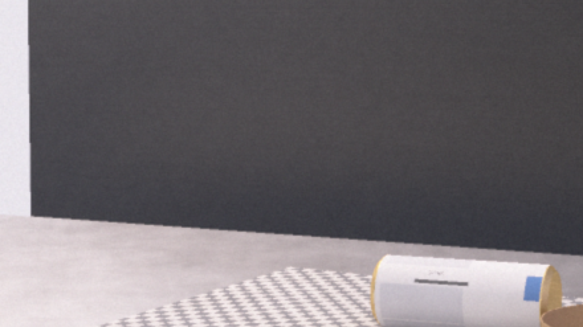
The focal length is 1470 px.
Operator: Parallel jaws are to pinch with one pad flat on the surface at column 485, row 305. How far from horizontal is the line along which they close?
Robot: Roughly 1 deg.
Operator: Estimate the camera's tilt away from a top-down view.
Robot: Roughly 83 deg.
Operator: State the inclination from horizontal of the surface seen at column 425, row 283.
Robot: Roughly 62 deg.
